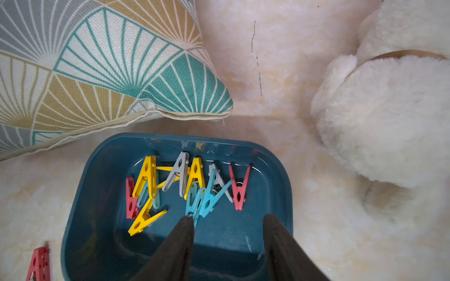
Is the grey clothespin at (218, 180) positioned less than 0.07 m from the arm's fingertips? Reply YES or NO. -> NO.
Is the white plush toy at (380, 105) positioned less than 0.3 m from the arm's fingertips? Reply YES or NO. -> YES.
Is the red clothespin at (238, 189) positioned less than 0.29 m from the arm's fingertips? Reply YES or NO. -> YES.
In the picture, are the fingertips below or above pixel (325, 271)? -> Above.
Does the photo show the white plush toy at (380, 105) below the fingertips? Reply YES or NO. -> NO.
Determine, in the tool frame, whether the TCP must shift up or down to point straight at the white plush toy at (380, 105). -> Up.
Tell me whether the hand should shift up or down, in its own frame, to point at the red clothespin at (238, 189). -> Down.
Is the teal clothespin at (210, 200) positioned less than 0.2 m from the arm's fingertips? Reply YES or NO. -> YES.
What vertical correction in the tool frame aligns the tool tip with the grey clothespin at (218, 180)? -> 0.059 m down.
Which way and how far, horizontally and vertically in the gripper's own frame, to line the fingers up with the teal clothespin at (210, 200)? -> 0.023 m left, 0.074 m down.
